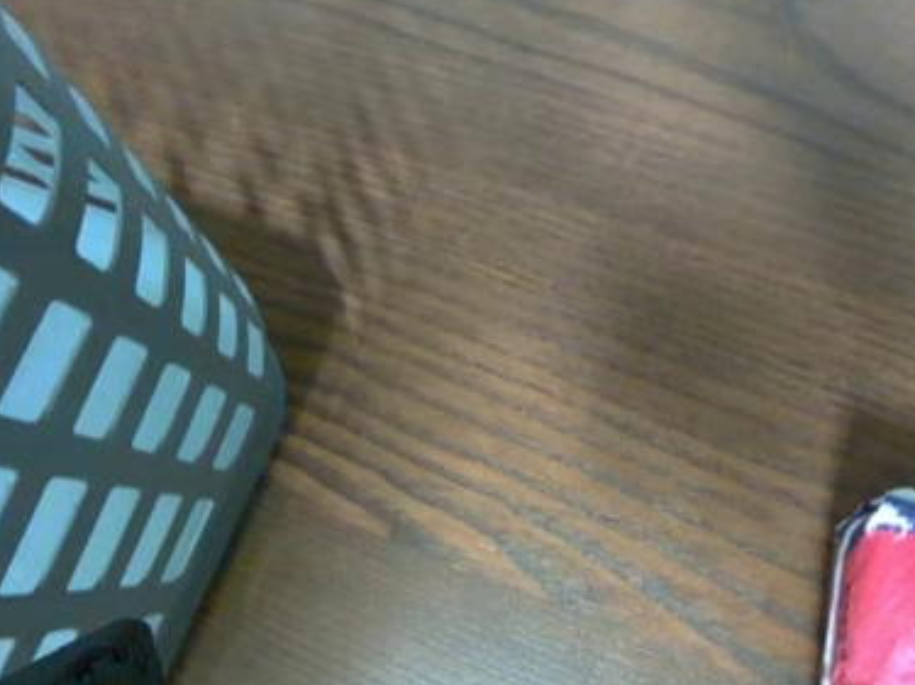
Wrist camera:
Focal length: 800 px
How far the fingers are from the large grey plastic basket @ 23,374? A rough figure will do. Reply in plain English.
Distance from the claw tips to the large grey plastic basket @ 23,374 is estimated at 12 cm.
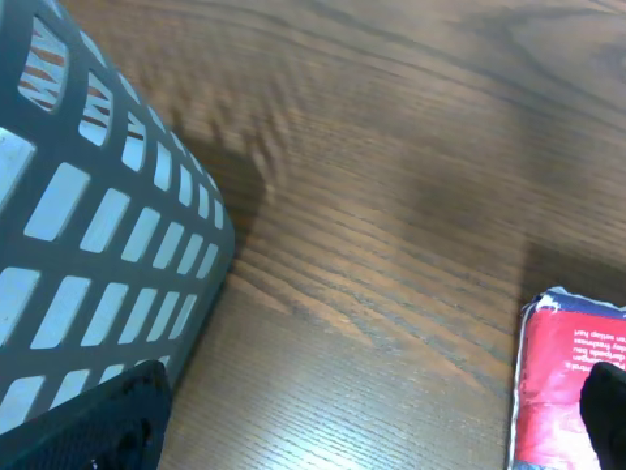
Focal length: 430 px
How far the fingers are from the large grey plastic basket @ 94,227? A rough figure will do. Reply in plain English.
Distance from the claw tips to the large grey plastic basket @ 94,227 is estimated at 12 cm.
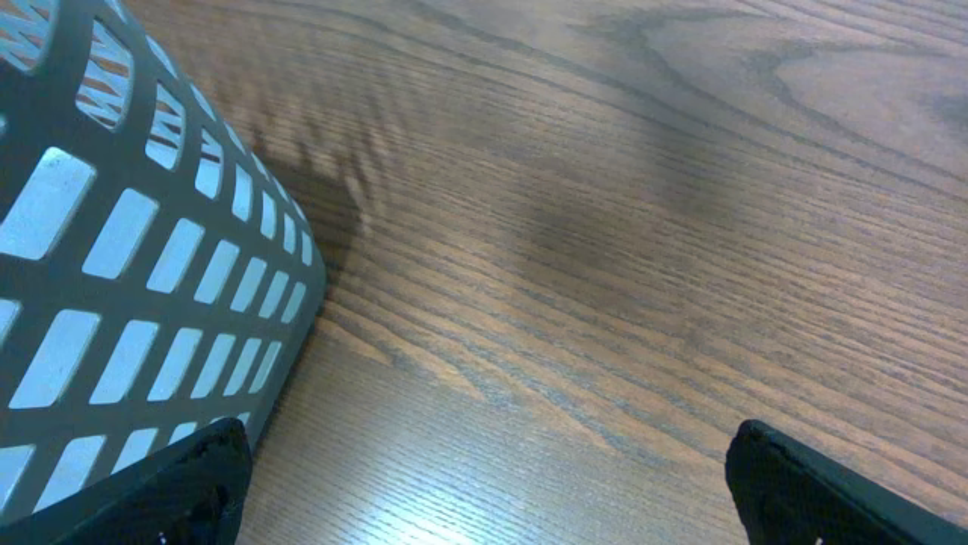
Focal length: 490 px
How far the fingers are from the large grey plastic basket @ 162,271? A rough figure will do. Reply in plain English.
Distance from the claw tips to the large grey plastic basket @ 162,271 is estimated at 12 cm.
